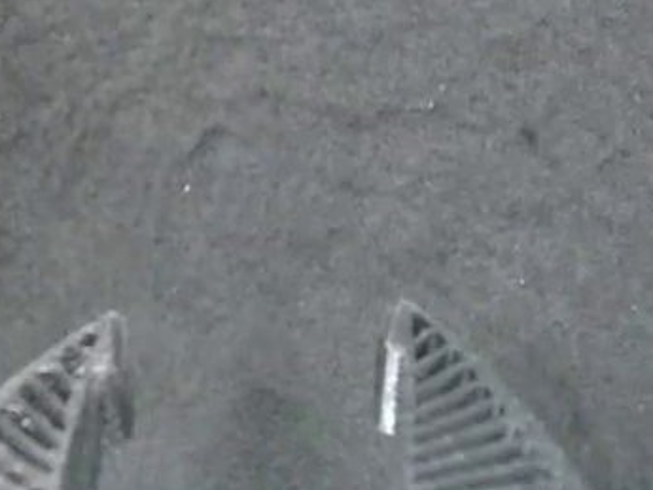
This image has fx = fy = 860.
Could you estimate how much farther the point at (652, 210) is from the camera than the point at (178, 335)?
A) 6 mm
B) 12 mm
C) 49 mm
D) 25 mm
D
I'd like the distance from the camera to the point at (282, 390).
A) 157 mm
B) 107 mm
A
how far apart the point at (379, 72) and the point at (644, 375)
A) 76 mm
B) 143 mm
A
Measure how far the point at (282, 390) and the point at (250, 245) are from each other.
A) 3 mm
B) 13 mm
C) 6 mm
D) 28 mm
D
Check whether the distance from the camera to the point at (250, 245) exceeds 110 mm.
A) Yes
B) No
A
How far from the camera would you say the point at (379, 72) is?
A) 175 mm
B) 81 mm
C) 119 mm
A
